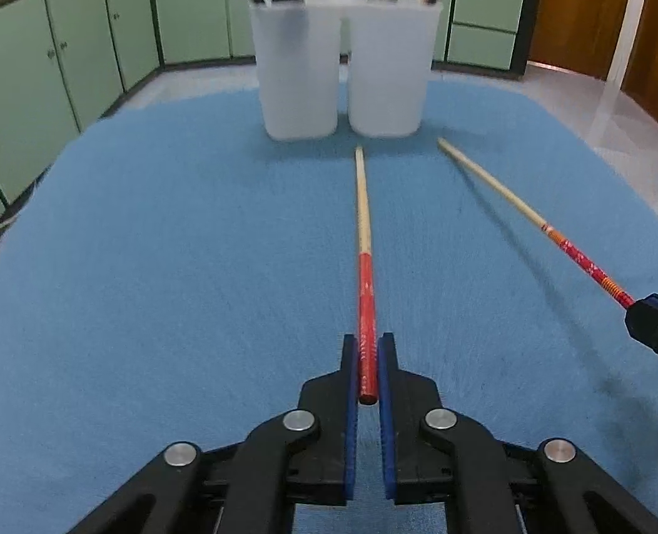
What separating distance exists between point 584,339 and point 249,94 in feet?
1.320

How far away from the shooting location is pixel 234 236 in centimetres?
24.6

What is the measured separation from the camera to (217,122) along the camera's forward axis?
356 millimetres

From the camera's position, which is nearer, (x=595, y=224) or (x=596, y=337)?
(x=596, y=337)

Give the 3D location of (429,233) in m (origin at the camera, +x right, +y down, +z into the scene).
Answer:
(0.066, -0.022, 0.245)

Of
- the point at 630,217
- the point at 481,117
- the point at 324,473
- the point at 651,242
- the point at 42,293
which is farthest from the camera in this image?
the point at 481,117

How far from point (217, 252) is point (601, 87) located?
2.817 m

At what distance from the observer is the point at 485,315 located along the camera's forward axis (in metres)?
0.200

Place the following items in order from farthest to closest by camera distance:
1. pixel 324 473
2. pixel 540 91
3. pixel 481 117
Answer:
pixel 540 91
pixel 481 117
pixel 324 473

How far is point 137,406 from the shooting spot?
167 millimetres

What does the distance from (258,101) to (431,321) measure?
1.016 feet

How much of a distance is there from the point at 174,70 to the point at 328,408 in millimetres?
2411

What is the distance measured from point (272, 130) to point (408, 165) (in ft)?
0.407

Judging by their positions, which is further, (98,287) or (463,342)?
(98,287)

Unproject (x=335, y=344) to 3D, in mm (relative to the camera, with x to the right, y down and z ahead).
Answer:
(3, 39, 193)

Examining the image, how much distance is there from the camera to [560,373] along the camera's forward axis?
171 mm

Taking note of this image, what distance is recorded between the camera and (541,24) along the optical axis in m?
1.884

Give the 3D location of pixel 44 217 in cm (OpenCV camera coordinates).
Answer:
(-25.4, -3.9, 26.9)

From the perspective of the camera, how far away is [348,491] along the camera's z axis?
6.6cm

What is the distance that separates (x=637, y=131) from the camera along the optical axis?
4.896 feet

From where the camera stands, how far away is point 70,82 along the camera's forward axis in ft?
3.933

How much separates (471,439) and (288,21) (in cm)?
28.0

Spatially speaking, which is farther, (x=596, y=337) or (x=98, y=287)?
(x=98, y=287)
